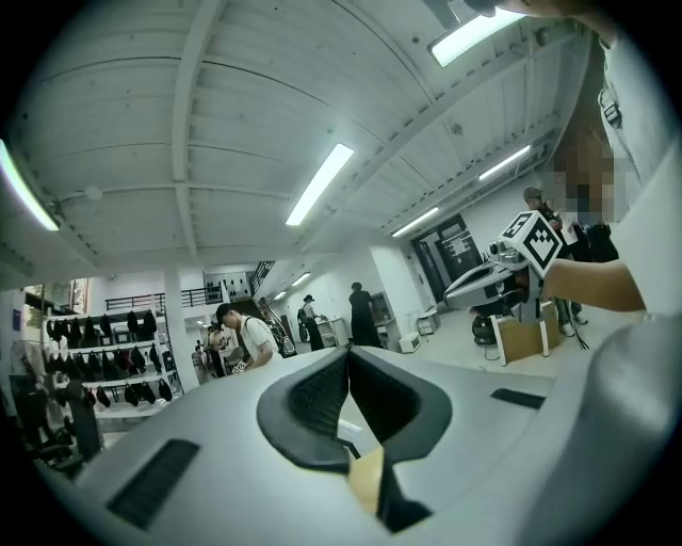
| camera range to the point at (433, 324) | 339.0 centimetres. |
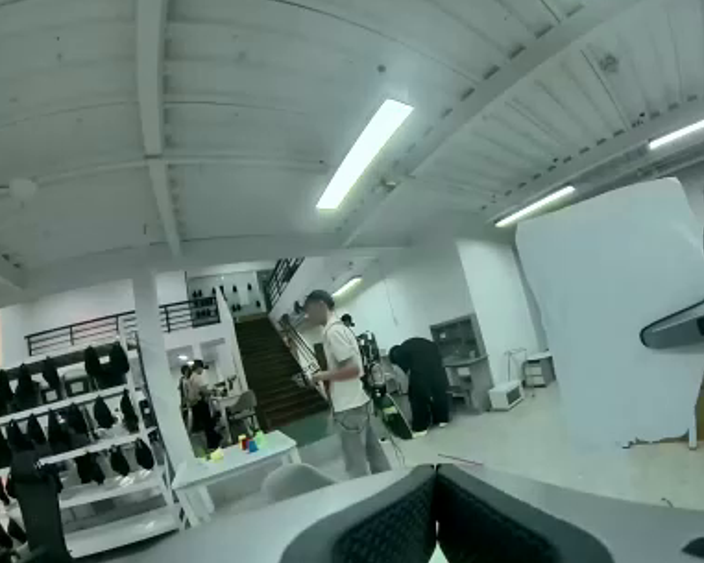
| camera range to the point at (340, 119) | 202.4 centimetres. |
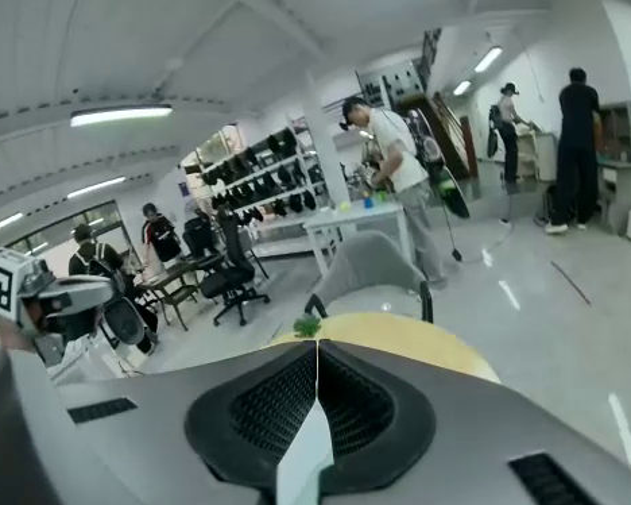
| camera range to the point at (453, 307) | 131.7 centimetres. |
